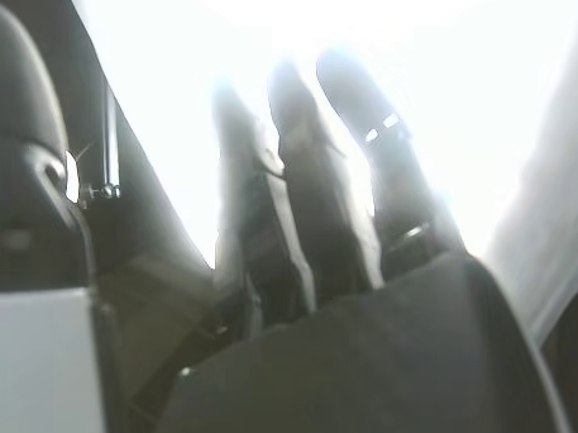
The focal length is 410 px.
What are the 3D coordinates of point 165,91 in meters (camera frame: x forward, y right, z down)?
(0.630, -0.181, -0.180)

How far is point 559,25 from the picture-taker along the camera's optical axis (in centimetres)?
37.0

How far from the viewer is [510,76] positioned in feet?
1.336

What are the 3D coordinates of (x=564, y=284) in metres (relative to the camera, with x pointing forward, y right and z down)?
(0.490, 0.324, 0.080)

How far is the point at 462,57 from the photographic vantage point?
16.45 inches

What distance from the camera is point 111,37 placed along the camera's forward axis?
2.021 feet

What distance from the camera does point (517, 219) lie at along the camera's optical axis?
0.478 m

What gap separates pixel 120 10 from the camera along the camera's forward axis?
1.914ft

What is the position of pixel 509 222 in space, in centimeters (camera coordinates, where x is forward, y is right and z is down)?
(48.4, 25.1, 0.7)

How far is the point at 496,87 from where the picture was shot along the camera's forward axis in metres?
0.417

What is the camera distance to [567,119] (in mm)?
402

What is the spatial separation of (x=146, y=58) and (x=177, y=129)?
0.344 ft

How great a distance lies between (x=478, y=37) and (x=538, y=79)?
0.215 feet

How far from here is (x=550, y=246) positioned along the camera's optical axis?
18.83 inches
